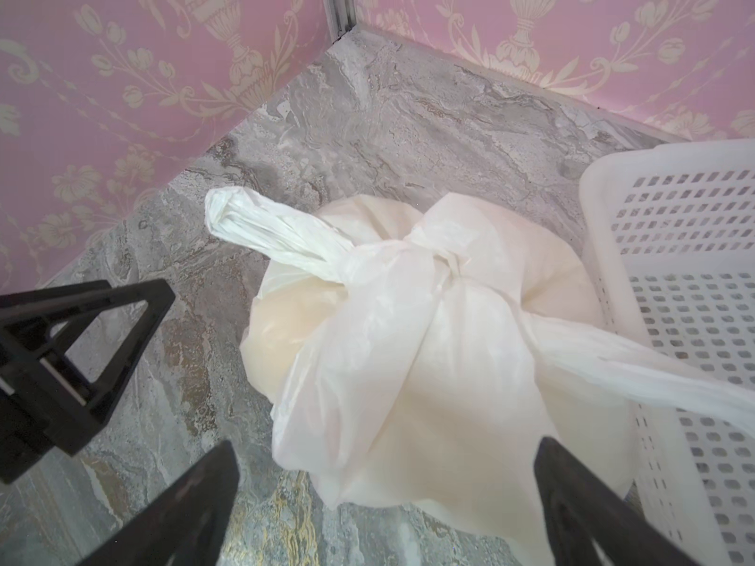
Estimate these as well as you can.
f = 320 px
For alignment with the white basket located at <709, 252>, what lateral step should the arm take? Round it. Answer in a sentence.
The off-center distance of the white basket located at <709, 252> from the gripper centerline is 30 centimetres to the right.
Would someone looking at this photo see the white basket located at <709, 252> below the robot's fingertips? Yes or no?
No.
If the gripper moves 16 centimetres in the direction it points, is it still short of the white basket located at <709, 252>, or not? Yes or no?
Yes.
